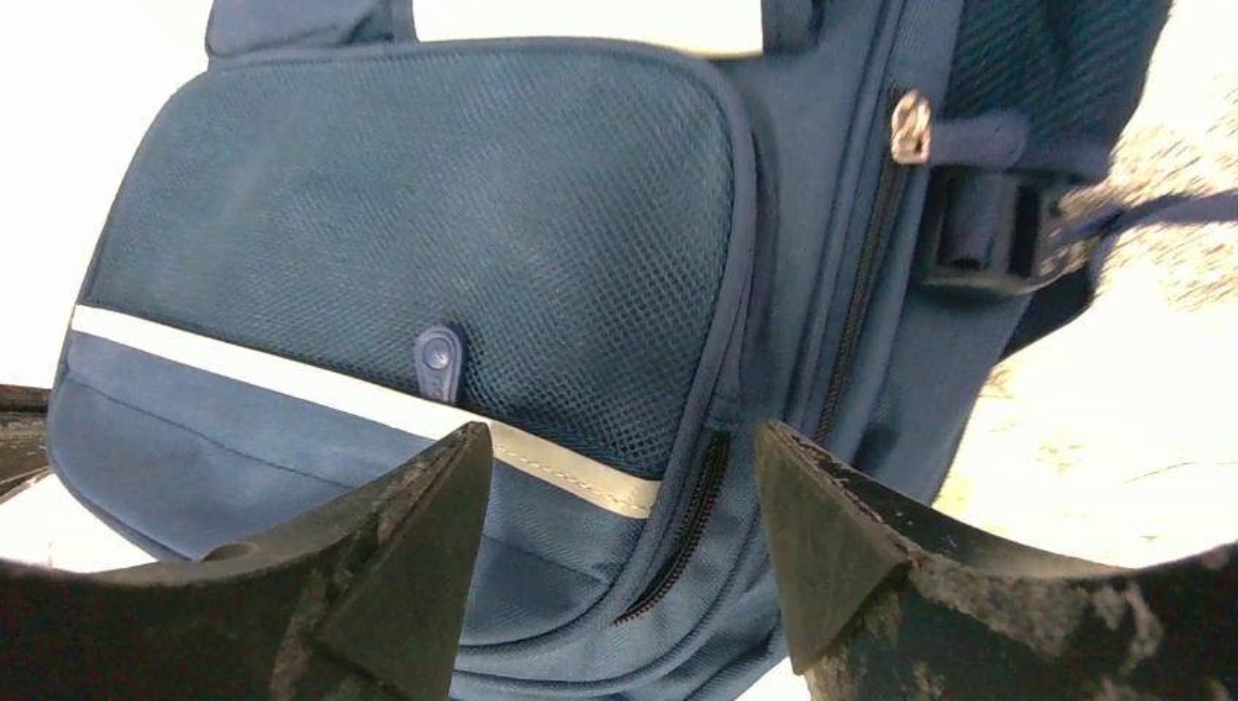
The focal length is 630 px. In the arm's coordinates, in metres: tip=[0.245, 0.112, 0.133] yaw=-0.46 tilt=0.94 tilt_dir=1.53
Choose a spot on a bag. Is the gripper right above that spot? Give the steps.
Bag: pixel (425, 234)
Spot straight below the gripper: (621, 435)
Offset right in the image ≈ -0.058 m
Offset up in the image ≈ 0.051 m
Image right, in the arm's axes = (cos(yaw), sin(yaw)) = (cos(-0.46), sin(-0.46)) = (0.896, -0.444)
Image up, in the arm's axes = (-sin(yaw), cos(yaw)) = (0.444, 0.896)
Move = offset right · image right + offset up · image up = -0.058 · (0.896, -0.444) + 0.051 · (0.444, 0.896) = (-0.029, 0.071) m
New position = tip + move = (0.245, 0.112) + (-0.029, 0.071) = (0.216, 0.183) m
Length of the move = √((-0.029)² + 0.071²) = 0.077 m
Lined up (within 0.02 m)? 0.077 ≥ 0.02, so no
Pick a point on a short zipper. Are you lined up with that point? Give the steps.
Short zipper: pixel (686, 519)
Spot straight below the gripper: (621, 435)
Offset right in the image ≈ 0.014 m
Offset up in the image ≈ -0.019 m
Image right, in the arm's axes = (cos(yaw), sin(yaw)) = (cos(-0.46), sin(-0.46)) = (0.896, -0.444)
Image up, in the arm's axes = (-sin(yaw), cos(yaw)) = (0.444, 0.896)
Move = offset right · image right + offset up · image up = 0.014 · (0.896, -0.444) + (-0.019) · (0.444, 0.896) = (0.004, -0.023) m
New position = tip + move = (0.245, 0.112) + (0.004, -0.023) = (0.249, 0.089) m
Length of the move = √(0.004² + (-0.023)²) = 0.023 m
Lined up (within 0.02 m)? 0.023 ≥ 0.02, so no
